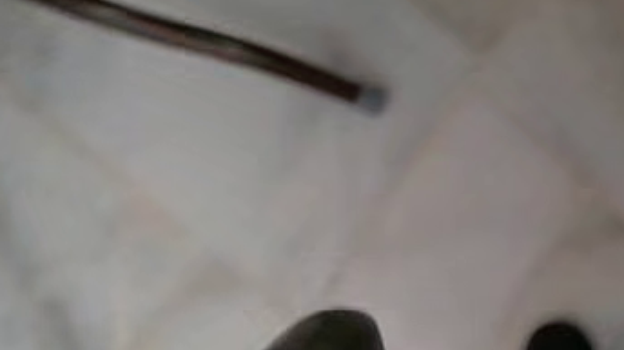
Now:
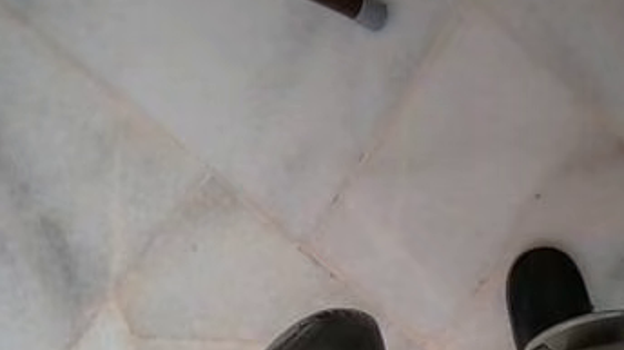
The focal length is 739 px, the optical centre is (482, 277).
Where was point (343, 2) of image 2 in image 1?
[340, 91]
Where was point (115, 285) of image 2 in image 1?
out of view
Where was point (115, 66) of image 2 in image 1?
[121, 152]
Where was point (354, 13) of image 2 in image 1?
[351, 100]
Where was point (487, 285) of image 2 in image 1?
out of view
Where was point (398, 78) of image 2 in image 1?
[396, 161]
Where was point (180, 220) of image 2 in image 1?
[183, 301]
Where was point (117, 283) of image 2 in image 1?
out of view
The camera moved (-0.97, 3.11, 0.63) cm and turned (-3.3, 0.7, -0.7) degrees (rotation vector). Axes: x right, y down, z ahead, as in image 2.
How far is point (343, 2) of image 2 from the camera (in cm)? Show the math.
In image 1: (340, 91)
Lens distortion: small
Without the rotation = (340, 91) rotated by (3.3, -0.7, 0.7) degrees = (331, 43)
Disparity in y = 43 - 2 = 41 px
Pixels from centre = 43 - 277 = -234 px
Depth = (focal length · move down - pixels from centre · move ahead) / disparity = (739 · 3.11 - (-234) · 0.63) / 41 = (2298.29 - (-147.42)) / 41 = 2445.71 / 41 = 59.7 cm
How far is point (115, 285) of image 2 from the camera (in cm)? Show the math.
In image 1: out of view, so can't triangulate
Depth ≈ 65.8 cm
